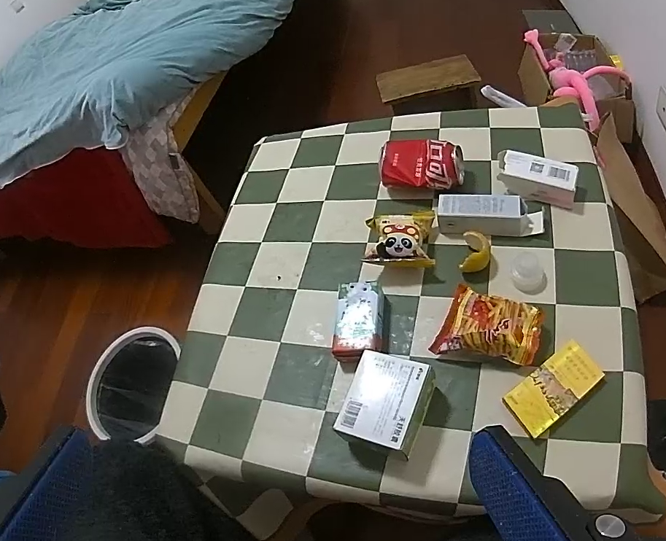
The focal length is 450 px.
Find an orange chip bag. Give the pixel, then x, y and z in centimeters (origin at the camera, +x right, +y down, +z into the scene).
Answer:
[487,324], at (16.1, 5.4, 44.7)

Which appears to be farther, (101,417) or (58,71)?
(58,71)

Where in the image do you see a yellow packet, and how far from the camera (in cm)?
(553, 386), 39.5 cm

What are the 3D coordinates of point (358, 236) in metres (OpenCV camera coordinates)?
(0.034, -0.044, 0.592)

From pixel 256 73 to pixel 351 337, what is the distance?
1.717 metres

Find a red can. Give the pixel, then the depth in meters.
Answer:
(422, 162), 0.574 meters

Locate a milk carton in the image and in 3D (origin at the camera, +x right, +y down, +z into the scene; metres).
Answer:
(359, 321), at (0.028, 0.054, 0.481)

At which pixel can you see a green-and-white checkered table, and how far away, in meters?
(284, 257), 0.610 meters

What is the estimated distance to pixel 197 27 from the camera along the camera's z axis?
1043 millimetres

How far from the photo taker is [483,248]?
1.592 ft

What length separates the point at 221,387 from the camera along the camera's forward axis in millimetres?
522

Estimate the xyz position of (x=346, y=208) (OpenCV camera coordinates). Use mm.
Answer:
(20, -86, 626)

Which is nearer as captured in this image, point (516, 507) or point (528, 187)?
point (516, 507)

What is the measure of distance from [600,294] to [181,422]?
518mm

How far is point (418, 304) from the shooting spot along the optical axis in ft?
1.666

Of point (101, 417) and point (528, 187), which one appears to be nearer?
point (528, 187)

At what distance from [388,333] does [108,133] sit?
78.1 cm

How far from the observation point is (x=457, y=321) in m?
0.454

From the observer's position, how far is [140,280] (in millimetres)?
1326

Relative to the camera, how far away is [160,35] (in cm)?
100.8

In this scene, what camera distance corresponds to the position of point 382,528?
0.745m

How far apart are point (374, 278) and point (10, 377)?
1457 mm

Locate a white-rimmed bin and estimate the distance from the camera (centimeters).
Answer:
(130, 380), 87.0 centimeters
